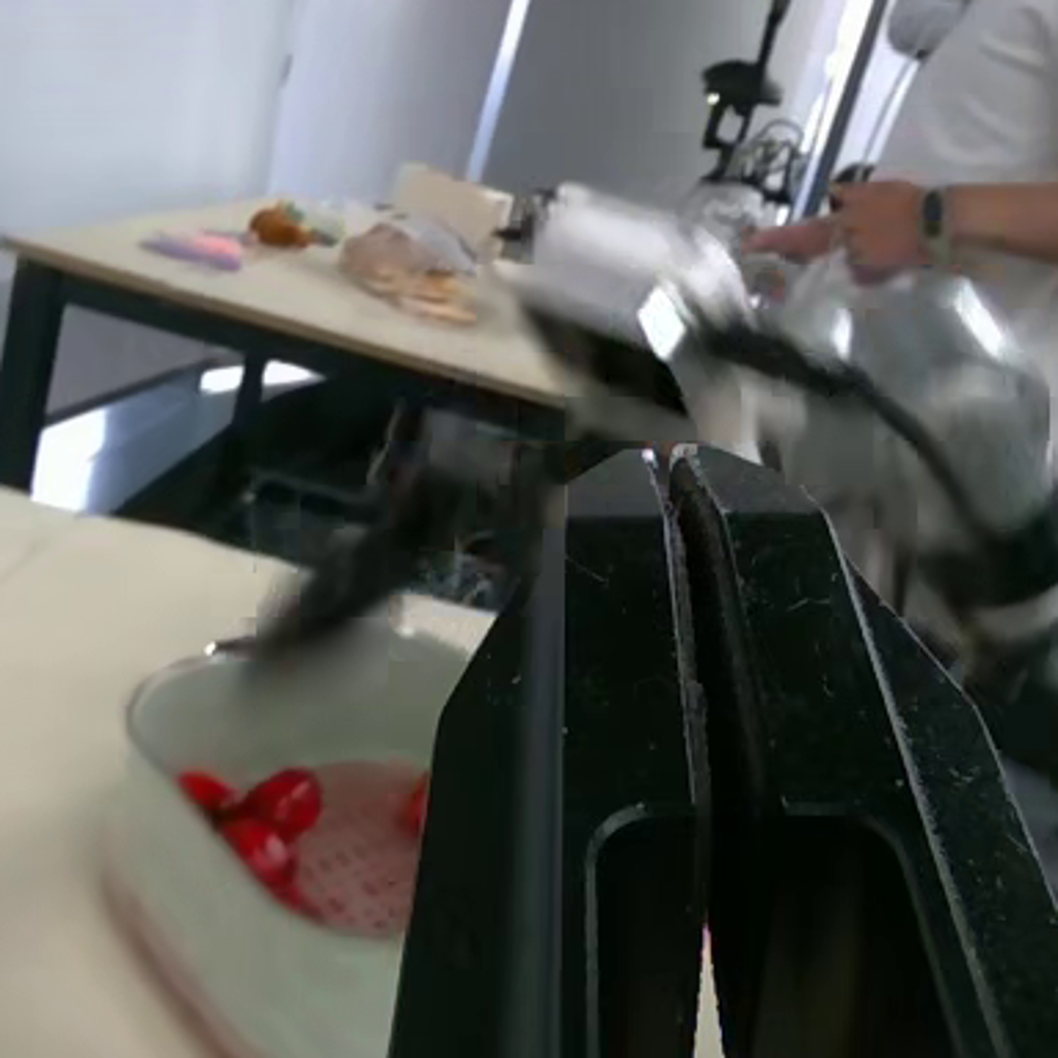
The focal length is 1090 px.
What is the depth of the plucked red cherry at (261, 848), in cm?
37.2
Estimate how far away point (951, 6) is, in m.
1.015
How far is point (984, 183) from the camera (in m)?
0.977
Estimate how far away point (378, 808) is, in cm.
41.3
